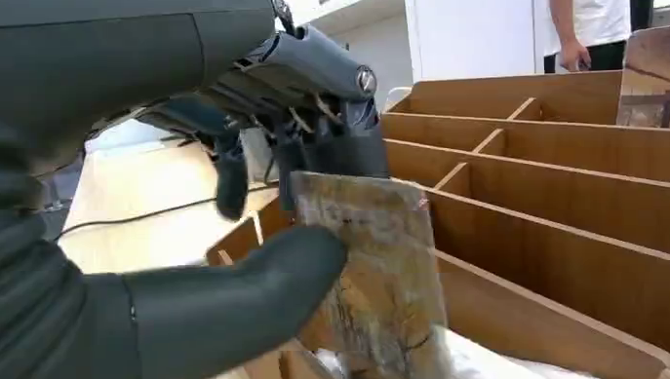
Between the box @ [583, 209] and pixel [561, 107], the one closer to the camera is the box @ [583, 209].
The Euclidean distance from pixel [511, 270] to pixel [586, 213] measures 3.1 cm.
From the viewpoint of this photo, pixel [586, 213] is 13.6 cm away.
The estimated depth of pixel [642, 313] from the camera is 10.5 cm.
